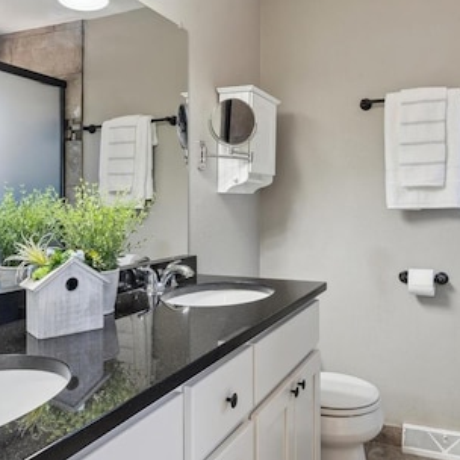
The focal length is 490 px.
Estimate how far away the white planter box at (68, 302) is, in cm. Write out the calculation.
Endpoints: (22, 285), (115, 285)
True size: about 21.8 cm
Size in pixels = 115 - 22 = 93 px
Depth = focal length * true size / size in pixels = 490 * 21.8 / 93 = 114.9 cm
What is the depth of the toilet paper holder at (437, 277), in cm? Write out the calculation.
Endpoints: (397, 277), (449, 278)
True size: about 24.4 cm
Size in pixels = sqrt((449 - 397)^2 + (278 - 277)^2) = 52 px
Depth = focal length * true size / size in pixels = 490 * 24.4 / 52 = 229.9 cm
